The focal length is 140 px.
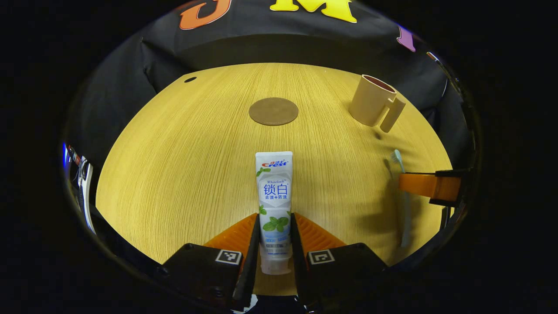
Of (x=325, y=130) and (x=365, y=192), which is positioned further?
(x=325, y=130)

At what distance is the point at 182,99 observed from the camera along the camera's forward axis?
0.308 metres

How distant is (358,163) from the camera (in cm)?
19.6

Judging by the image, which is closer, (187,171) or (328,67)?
(187,171)

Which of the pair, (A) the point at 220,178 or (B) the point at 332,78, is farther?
(B) the point at 332,78

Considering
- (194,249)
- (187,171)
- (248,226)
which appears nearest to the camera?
(194,249)

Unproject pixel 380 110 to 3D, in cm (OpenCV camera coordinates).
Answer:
(18.0, -10.3, 18.1)

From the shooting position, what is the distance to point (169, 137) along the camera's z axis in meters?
0.226

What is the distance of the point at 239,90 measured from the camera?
1.012ft

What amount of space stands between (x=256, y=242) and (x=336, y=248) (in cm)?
6.0

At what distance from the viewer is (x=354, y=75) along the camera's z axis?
1.364ft

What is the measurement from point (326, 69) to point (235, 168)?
563 mm

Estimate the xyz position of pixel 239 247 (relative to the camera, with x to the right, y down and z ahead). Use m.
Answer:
(-0.027, 0.070, 0.080)

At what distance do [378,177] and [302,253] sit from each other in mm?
188

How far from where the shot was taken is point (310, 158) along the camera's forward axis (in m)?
0.201

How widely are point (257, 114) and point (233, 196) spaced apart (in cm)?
17.5

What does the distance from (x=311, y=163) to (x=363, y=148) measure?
0.107 metres

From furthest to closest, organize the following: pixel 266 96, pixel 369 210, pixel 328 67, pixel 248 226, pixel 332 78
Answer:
pixel 328 67, pixel 332 78, pixel 266 96, pixel 369 210, pixel 248 226

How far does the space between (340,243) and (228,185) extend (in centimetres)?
15.4

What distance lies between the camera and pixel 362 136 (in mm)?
227

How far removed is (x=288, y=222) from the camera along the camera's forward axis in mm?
118

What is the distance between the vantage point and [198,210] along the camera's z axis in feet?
0.513

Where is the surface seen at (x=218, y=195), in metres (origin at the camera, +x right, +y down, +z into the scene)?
(-0.079, 0.051, 0.170)
